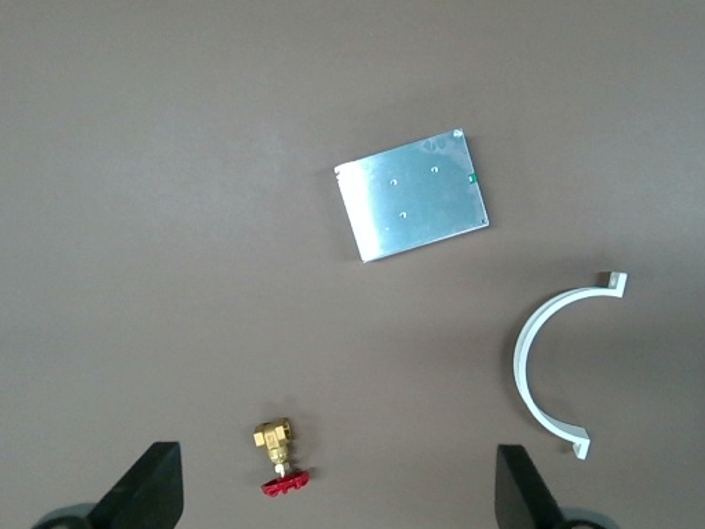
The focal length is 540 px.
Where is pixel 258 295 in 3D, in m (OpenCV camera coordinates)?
(-0.101, 0.034, 0.581)

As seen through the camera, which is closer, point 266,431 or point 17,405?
point 266,431

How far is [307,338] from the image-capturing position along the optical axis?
581 mm

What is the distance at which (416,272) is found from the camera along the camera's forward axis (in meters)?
0.566

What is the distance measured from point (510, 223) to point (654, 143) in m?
0.168

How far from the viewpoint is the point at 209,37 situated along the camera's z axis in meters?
0.561

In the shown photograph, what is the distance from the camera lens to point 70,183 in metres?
0.586

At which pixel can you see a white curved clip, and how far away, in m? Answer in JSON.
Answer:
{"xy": [522, 361], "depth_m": 0.542}

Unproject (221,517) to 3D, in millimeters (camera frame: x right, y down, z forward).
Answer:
(-149, 288, 607)

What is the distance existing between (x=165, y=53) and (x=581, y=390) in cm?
56.8

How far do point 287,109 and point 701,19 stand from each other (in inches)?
16.88

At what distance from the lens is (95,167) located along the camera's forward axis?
582mm

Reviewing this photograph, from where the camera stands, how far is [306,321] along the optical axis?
580 millimetres

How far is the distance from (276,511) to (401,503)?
5.60 inches

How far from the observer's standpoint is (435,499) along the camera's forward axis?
1.923 feet

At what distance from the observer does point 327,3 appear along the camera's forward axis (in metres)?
0.549

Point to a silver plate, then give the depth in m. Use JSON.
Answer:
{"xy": [412, 193], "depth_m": 0.521}

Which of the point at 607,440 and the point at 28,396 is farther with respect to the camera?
the point at 28,396

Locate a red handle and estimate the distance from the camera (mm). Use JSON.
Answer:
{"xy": [287, 484], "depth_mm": 567}
